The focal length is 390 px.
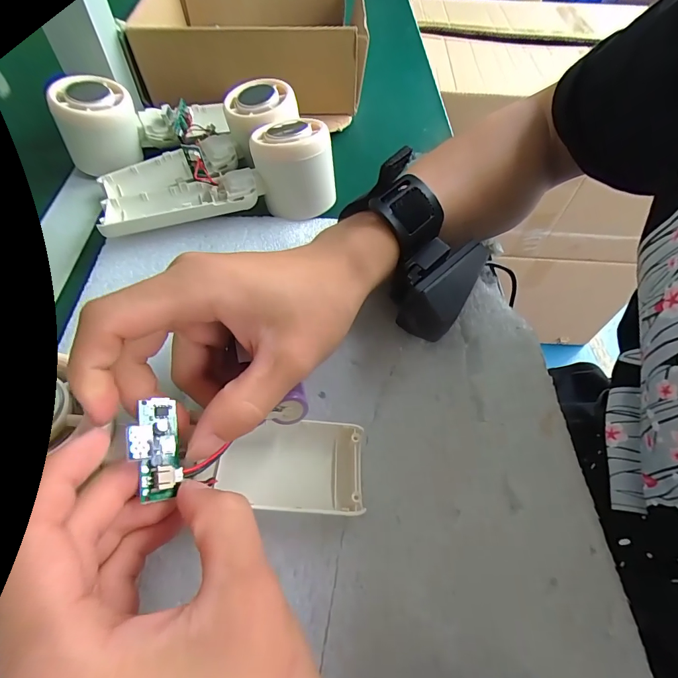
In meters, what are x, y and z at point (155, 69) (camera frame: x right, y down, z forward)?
(-0.163, -0.240, 0.349)

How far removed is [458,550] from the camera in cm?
17.6

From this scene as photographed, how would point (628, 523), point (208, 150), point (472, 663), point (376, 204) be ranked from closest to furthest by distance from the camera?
point (472, 663) < point (376, 204) < point (628, 523) < point (208, 150)

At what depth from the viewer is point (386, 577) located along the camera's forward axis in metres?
0.17

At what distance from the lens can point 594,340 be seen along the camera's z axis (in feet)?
3.71

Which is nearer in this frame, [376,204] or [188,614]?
[188,614]

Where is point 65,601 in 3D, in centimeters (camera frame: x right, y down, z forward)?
(-6.6, 6.3, 9.5)

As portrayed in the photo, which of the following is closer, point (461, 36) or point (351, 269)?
point (351, 269)

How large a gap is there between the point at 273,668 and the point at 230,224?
0.26 meters

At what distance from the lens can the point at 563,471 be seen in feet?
0.64

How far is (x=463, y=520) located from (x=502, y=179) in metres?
0.20

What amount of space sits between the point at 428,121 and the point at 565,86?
174 millimetres

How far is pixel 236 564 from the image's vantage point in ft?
0.39

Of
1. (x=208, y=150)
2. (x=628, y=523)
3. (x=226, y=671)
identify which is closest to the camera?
(x=226, y=671)

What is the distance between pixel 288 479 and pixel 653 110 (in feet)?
0.90

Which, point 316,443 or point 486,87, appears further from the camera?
point 486,87

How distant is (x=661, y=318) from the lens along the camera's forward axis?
0.20m

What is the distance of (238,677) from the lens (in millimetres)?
98

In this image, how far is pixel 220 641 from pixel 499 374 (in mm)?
180

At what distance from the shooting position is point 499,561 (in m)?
0.17

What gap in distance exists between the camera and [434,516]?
18.3cm

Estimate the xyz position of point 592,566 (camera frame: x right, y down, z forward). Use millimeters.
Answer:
(112, 100, 173)

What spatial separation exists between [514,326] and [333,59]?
29.8cm
